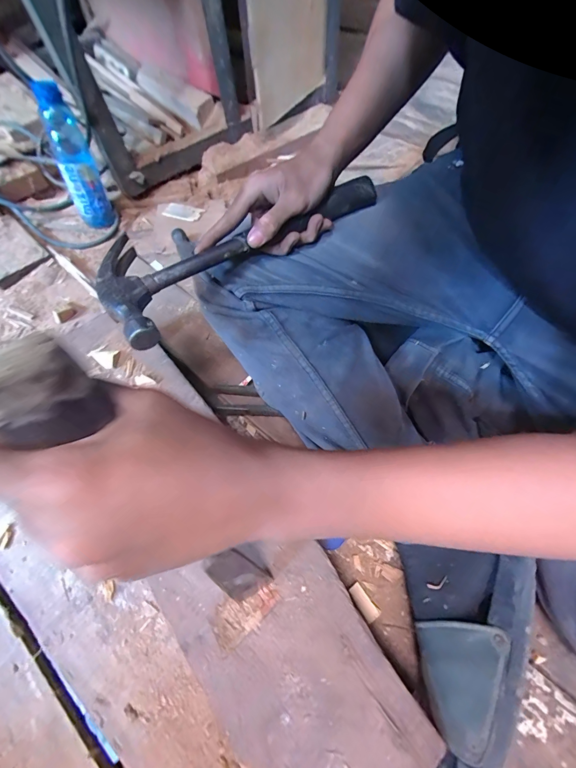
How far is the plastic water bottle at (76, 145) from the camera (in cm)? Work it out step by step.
Edge pixels: (42, 80), (102, 229)
Actual span across the view: about 29.0 cm
Span in the image = sqrt((102 - 42)^2 + (229 - 80)^2) = 161 px
Focal length: about 310 px
Distance from the camera = focal length * actual span / span in the image = 310 * 29.0 / 161 = 55.8 cm
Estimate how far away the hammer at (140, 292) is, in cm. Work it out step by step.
Edge pixels: (124, 336), (370, 179)
Actual span across the view: about 30.7 cm
Span in the image = sqrt((370 - 124)^2 + (336 - 179)^2) = 292 px
Distance from the camera = focal length * actual span / span in the image = 310 * 30.7 / 292 = 32.6 cm
